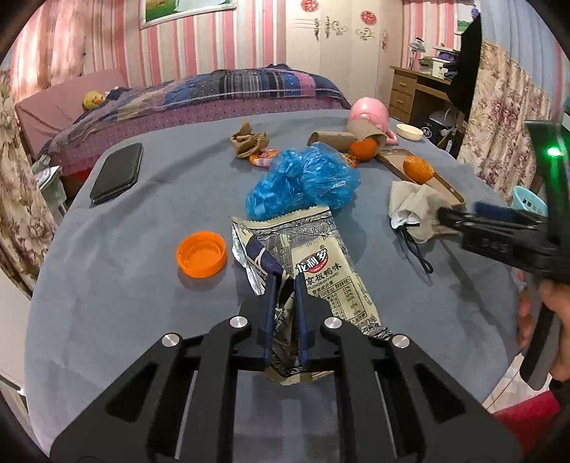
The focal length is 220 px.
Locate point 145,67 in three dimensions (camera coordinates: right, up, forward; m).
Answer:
(-1.899, 2.182, 1.947)

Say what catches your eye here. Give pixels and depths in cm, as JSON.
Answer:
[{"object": "crumpled beige printed snack wrapper", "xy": [320, 271], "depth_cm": 12.0}, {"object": "round orange plastic cap", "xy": [201, 254], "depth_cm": 16.7}, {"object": "grey-blue cloth-covered table", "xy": [107, 285], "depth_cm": 13.7}, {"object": "crinkled blue plastic bag", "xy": [302, 182], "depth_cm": 17.5}]

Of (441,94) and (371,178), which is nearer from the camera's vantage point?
(371,178)

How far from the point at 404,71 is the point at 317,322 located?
2444 millimetres

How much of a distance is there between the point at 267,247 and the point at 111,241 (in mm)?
169

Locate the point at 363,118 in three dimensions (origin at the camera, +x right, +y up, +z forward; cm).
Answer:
(13.1, 17.9, 31.7)

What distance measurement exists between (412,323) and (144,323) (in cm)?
18.7

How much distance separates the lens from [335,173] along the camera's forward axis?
0.581 ft

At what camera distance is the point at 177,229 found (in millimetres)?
189

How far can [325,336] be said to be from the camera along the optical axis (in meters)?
0.070

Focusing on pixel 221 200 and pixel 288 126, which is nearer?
pixel 221 200

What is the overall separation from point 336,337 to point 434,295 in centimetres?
12.3

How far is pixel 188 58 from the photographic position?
208.3 cm

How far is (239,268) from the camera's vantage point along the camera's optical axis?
0.523 ft

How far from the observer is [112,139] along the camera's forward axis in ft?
3.039

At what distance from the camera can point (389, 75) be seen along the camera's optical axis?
2.149 m

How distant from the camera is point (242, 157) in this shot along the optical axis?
0.283 meters

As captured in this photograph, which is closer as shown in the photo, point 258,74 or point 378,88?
point 258,74
